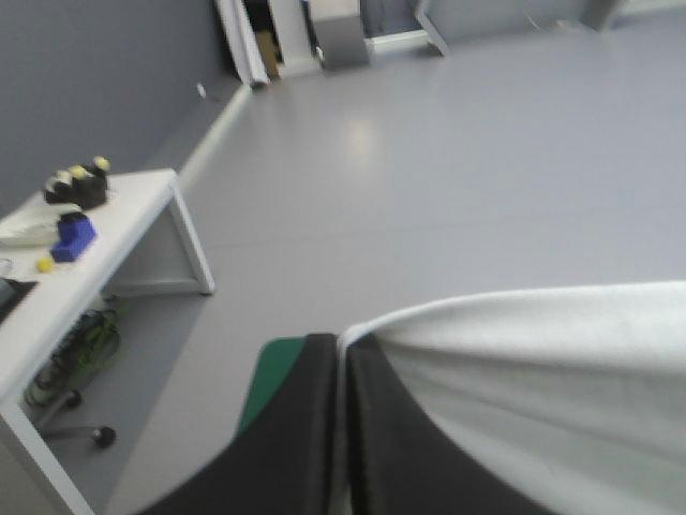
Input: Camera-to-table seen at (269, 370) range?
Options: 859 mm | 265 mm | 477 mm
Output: 859 mm
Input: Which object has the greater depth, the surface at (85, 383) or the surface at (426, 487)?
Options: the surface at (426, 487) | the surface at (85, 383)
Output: the surface at (85, 383)
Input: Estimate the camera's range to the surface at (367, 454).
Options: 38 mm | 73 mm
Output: 73 mm
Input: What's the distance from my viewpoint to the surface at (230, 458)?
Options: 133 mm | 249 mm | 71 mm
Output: 71 mm
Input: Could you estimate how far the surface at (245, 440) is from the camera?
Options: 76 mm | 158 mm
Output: 76 mm
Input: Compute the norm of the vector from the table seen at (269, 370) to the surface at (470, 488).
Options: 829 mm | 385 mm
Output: 829 mm
